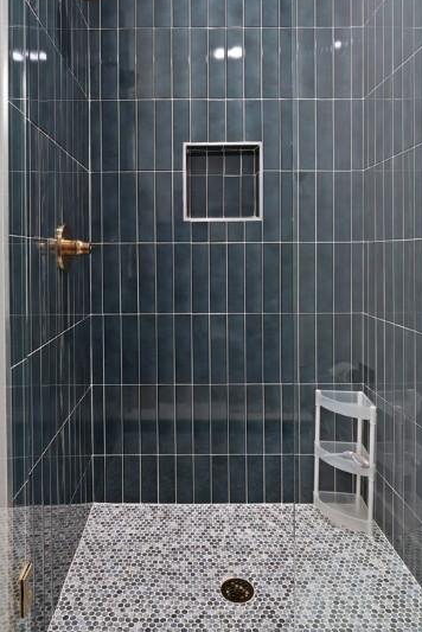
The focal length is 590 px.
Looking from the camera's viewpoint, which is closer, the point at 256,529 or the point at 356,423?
the point at 356,423

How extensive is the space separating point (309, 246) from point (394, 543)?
0.68m

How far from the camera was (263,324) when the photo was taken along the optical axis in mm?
2385

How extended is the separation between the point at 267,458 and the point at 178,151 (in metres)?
1.27

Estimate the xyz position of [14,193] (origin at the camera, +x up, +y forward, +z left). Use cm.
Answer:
(25, 120, 41)

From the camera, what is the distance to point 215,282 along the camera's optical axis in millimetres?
2368

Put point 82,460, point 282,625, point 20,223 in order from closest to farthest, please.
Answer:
point 20,223
point 282,625
point 82,460

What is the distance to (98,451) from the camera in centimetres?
240

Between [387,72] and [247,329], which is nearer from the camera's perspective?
[387,72]

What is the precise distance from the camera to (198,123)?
7.54ft

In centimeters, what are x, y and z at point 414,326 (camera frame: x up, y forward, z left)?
(-2, 133, -45)

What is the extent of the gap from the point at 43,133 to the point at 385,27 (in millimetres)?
845

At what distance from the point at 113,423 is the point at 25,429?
43.9 inches

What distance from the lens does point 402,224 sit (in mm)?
1322

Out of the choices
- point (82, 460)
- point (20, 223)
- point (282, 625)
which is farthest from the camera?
point (82, 460)

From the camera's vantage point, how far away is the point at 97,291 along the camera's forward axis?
2341 mm

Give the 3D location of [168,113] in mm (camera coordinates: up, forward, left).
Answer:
(804, 2288, 167)

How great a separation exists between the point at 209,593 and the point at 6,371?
0.95m

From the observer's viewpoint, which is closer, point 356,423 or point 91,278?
point 356,423

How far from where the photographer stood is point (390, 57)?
4.20 ft

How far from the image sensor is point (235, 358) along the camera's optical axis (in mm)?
2393

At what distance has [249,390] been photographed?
240 centimetres

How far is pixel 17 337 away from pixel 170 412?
125cm
